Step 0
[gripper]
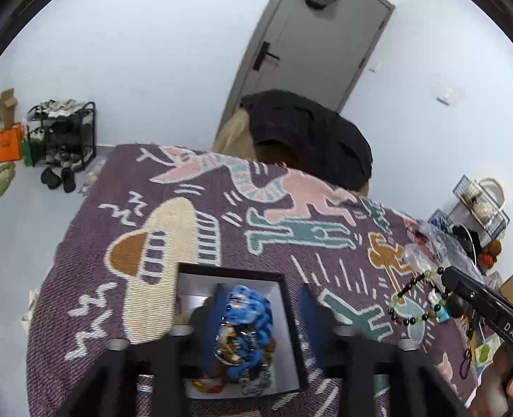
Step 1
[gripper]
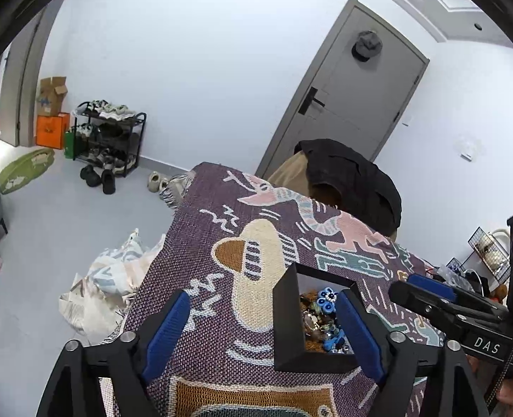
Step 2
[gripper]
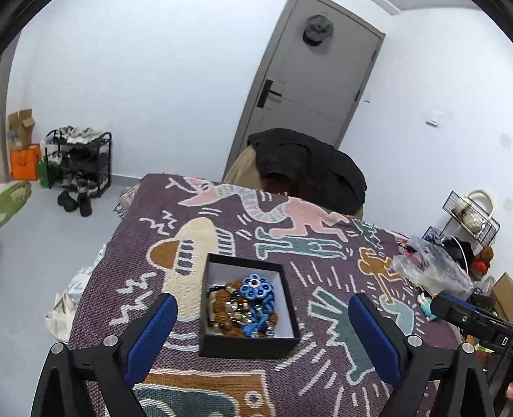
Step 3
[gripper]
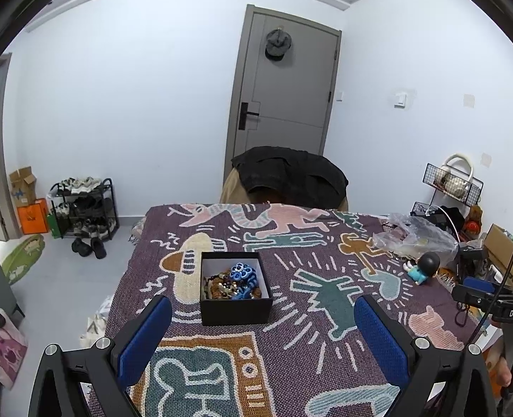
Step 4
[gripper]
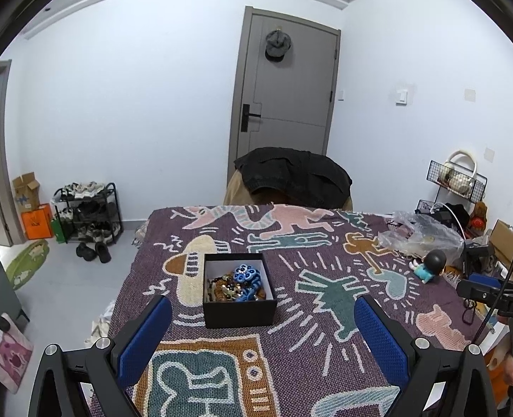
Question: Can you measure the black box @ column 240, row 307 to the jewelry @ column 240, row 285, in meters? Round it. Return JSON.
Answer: {"value_m": 0.08}

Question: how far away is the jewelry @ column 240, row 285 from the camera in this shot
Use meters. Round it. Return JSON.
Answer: {"value_m": 0.35}

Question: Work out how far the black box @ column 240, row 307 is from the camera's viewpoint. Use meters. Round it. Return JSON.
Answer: {"value_m": 0.27}

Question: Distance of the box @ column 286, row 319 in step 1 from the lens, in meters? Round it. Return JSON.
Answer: {"value_m": 0.21}

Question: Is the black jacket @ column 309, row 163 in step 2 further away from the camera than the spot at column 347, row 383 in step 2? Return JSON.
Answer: {"value": true}

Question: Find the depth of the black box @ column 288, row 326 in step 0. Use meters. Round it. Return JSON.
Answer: {"value_m": 0.17}

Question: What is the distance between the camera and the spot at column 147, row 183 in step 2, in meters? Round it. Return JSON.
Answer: {"value_m": 0.44}

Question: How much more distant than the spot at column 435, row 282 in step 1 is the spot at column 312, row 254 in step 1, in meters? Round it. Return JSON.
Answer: {"value_m": 0.23}

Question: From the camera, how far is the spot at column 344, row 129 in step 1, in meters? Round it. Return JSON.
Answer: {"value_m": 1.60}

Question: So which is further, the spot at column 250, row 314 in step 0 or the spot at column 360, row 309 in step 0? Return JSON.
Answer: {"value": "spot at column 360, row 309 in step 0"}

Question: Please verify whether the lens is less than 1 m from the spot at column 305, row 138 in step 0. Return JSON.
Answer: {"value": true}

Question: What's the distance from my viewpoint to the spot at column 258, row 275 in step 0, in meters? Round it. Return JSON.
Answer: {"value_m": 0.20}

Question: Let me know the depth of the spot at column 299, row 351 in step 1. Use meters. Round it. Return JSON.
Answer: {"value_m": 0.16}

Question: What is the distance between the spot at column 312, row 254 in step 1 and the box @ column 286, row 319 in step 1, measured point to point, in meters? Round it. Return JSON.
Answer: {"value_m": 0.19}

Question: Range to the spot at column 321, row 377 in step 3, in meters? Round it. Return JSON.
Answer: {"value_m": 0.22}

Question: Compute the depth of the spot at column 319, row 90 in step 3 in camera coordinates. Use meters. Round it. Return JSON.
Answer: {"value_m": 1.70}

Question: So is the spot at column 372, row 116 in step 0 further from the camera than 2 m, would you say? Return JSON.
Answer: {"value": false}

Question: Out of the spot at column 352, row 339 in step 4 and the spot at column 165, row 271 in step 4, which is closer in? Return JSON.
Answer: {"value": "spot at column 352, row 339 in step 4"}

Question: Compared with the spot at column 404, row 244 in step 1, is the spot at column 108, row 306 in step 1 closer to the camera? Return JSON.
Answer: {"value": true}

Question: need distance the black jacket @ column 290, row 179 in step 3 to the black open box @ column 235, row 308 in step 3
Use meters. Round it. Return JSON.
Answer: {"value_m": 0.66}

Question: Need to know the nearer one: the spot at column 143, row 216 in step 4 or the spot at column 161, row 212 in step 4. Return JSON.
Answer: {"value": "spot at column 161, row 212 in step 4"}

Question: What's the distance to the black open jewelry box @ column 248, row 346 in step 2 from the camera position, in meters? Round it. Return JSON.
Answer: {"value_m": 0.19}

